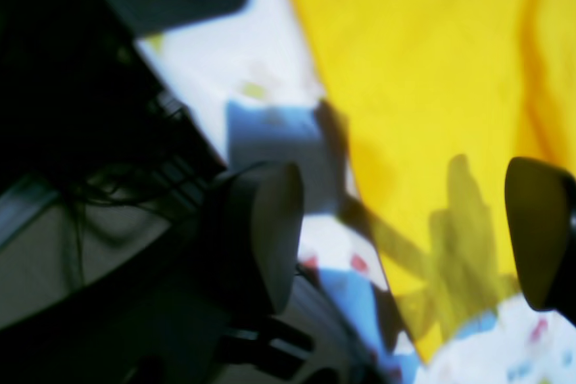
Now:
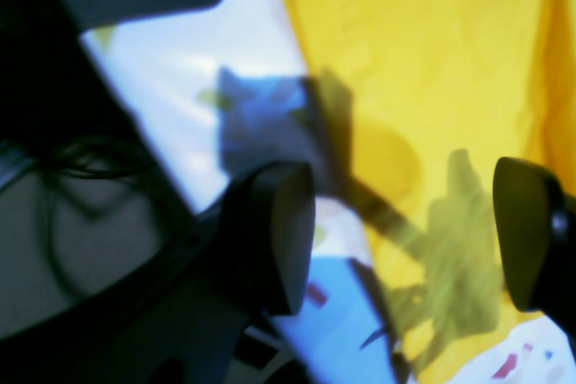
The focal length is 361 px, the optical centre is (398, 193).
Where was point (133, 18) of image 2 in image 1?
[176, 27]
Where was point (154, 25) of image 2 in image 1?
[194, 31]
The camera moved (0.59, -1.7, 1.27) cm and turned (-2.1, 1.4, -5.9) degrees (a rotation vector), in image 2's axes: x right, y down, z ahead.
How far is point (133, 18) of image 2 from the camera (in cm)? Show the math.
Same point in image 1: (176, 27)
Lens distortion: small
Without the rotation = (176, 27) rotated by (2.1, -1.4, 5.9) degrees = (179, -15)
Disparity in x = 179 - 133 = 46 px
Pixels from centre = 179 - 398 = -219 px
Depth = (focal length * move right - pixels from centre * move ahead) / disparity = (361 * 0.59 - (-219) * 1.27) / 46 = (212.99 - (-278.13)) / 46 = 491.12 / 46 = 10.7 cm
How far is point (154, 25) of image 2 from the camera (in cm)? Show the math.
Same point in image 1: (194, 31)
Lens distortion: small
Without the rotation = (194, 31) rotated by (2.1, -1.4, 5.9) degrees = (197, -9)
Disparity in x = 197 - 154 = 43 px
Pixels from centre = 197 - 398 = -201 px
Depth = (focal length * move right - pixels from centre * move ahead) / disparity = (361 * 0.59 - (-201) * 1.27) / 43 = (212.99 - (-255.27)) / 43 = 468.26 / 43 = 10.9 cm
